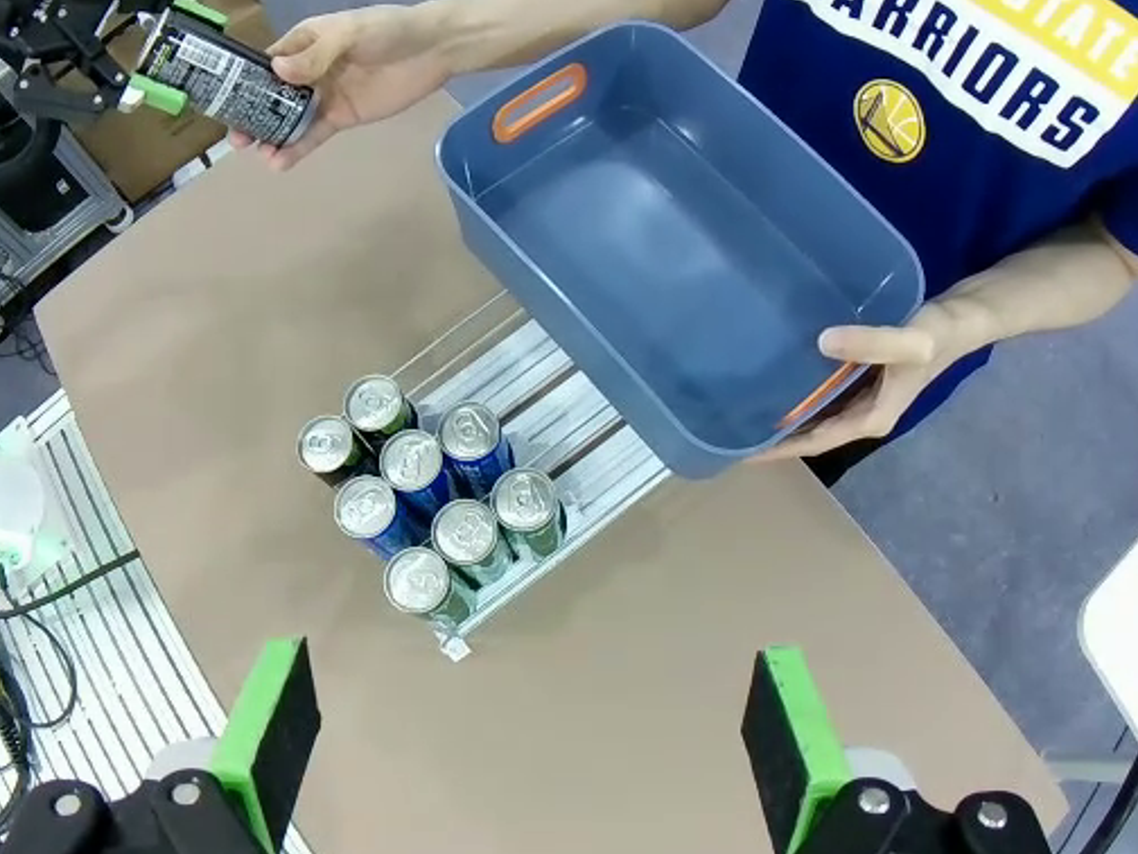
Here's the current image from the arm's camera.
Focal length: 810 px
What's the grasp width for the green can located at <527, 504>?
0.049 m
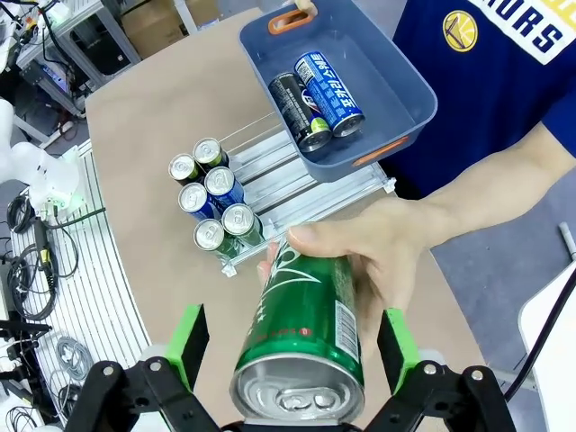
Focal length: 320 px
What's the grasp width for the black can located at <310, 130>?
0.047 m
